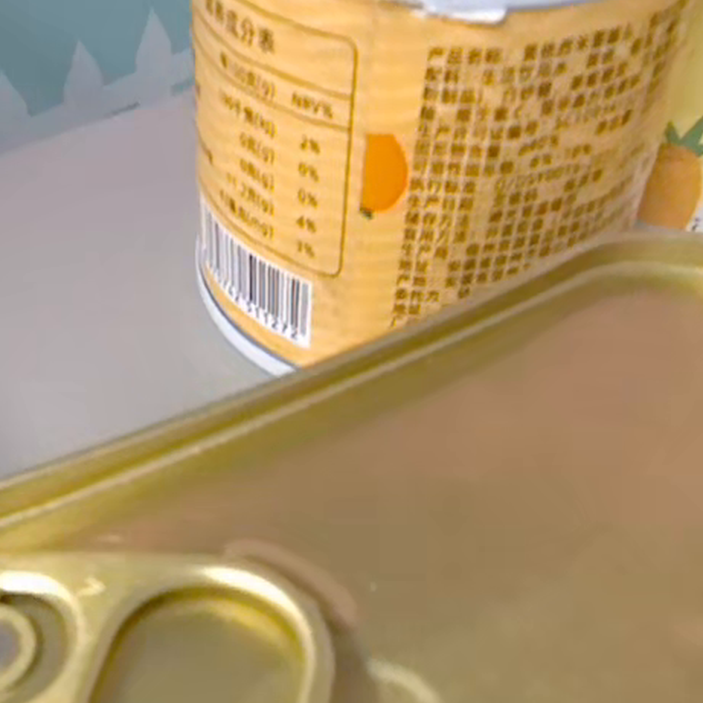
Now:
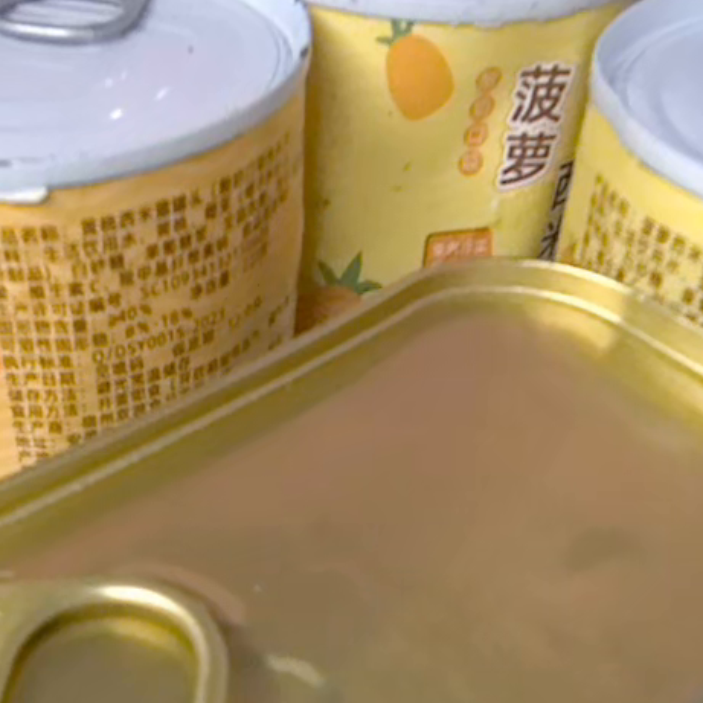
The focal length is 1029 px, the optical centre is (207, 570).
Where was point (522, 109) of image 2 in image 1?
out of view
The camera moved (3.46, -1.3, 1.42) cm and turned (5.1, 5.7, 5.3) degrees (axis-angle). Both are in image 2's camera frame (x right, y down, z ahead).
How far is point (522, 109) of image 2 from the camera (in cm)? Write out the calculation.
In image 1: out of view, so can't triangulate
Depth by eye ≈ 15.5 cm
